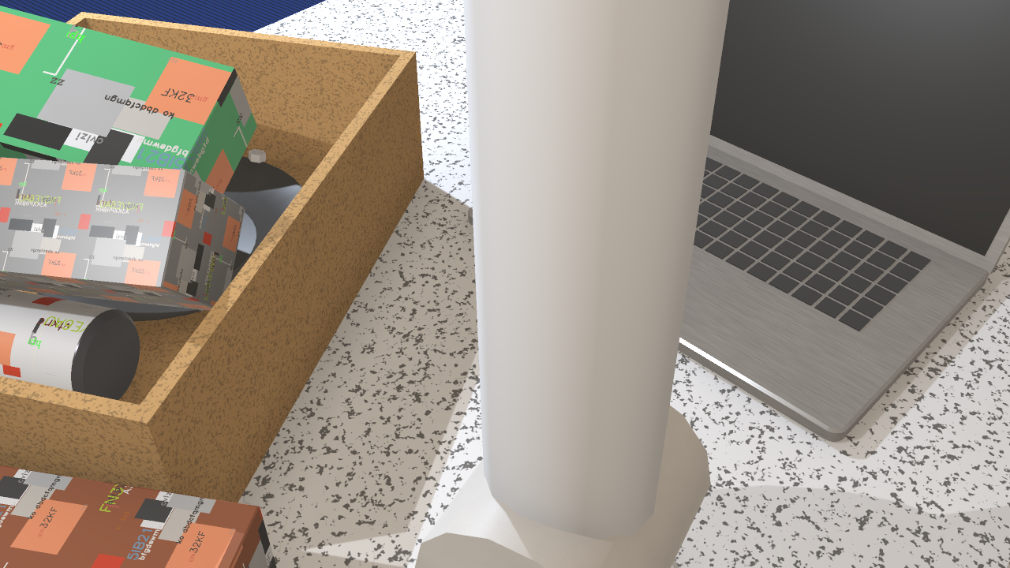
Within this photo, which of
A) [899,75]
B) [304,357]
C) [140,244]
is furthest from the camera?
[899,75]

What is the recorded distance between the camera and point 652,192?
264mm

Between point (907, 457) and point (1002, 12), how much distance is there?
0.33 m

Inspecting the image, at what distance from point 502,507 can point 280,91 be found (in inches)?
20.15

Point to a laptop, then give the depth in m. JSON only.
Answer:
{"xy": [847, 196], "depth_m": 0.754}

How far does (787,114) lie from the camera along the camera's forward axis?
775mm

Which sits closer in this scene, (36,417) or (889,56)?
(36,417)

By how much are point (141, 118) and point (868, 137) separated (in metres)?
0.54

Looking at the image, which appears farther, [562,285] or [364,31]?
[364,31]

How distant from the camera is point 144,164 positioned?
0.56 metres

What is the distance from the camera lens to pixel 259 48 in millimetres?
753

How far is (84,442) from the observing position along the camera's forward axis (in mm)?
459

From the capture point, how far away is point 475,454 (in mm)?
573

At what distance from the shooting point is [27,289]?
1.907 ft

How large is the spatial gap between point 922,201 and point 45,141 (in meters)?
0.62

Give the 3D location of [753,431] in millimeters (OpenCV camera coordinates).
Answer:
(158, 94, 587)

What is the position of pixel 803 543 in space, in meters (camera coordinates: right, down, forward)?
(0.170, 0.148, 0.524)

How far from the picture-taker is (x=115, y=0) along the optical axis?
9.653ft
